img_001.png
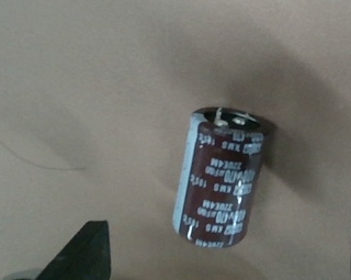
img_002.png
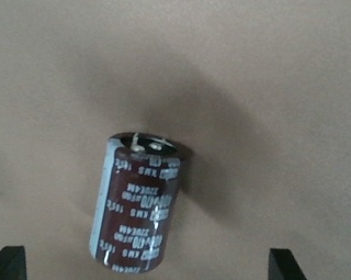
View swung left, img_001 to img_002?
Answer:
no
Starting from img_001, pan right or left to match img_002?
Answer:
right
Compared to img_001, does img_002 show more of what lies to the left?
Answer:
no
